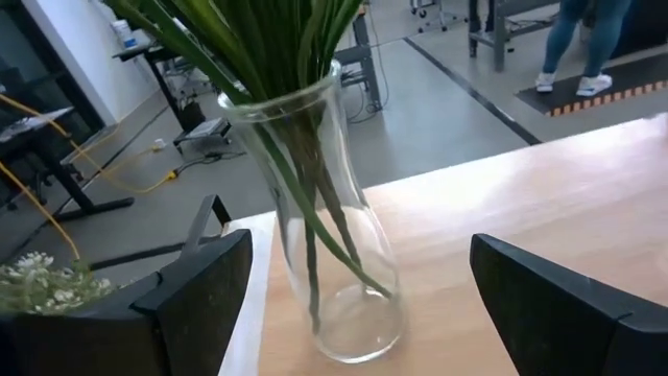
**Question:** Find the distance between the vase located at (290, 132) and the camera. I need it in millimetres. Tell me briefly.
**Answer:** Somewhere near 110 mm.

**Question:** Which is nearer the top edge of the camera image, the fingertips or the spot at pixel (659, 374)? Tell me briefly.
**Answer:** The fingertips are nearer the top of the camera image than the spot at pixel (659, 374).

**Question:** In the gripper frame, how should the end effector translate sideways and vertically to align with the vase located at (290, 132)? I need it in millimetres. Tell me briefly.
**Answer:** It's 25 mm to the left and 36 mm up.

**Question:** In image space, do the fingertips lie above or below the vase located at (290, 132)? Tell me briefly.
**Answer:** In the image, the fingertips are below the vase located at (290, 132).

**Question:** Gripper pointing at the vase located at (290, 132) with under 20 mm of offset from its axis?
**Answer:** no

